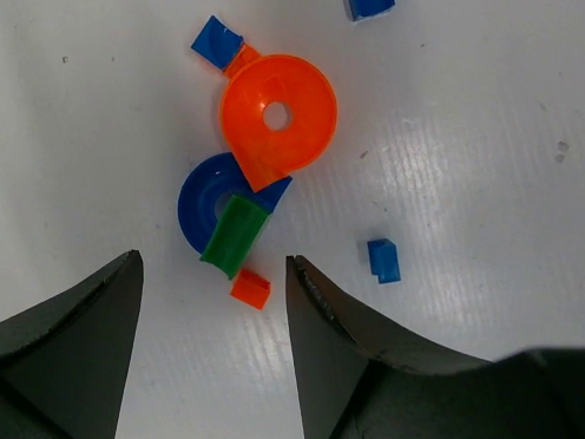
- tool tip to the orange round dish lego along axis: 5.8 cm
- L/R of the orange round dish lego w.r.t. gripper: right
